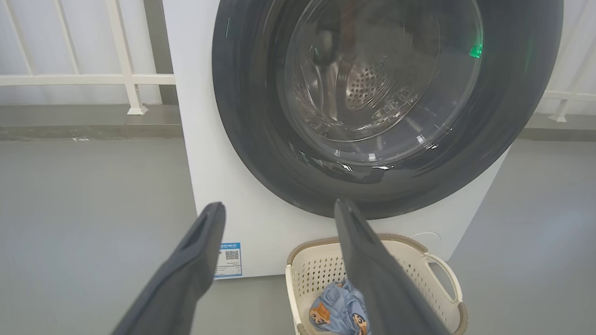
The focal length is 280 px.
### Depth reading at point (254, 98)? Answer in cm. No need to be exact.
38 cm

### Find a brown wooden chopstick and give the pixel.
I don't see any brown wooden chopstick in this image.

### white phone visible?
No

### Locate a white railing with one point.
(38, 78)

